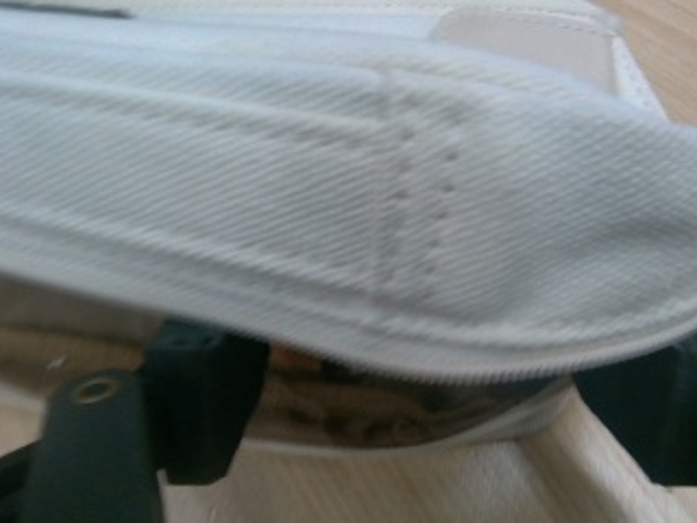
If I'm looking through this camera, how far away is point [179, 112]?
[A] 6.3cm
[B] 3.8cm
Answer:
A
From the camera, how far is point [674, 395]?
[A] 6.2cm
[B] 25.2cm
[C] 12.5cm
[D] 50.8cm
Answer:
A
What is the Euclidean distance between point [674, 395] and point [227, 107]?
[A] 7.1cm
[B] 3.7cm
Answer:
A
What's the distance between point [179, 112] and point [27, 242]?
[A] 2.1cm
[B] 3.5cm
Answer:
B
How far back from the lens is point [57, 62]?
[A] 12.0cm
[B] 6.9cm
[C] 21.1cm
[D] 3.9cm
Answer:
B
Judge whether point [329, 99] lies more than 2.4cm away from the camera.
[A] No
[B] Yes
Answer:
B
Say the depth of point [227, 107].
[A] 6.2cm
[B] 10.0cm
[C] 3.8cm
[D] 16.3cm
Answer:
A
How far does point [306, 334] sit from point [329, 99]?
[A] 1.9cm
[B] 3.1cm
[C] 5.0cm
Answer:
B
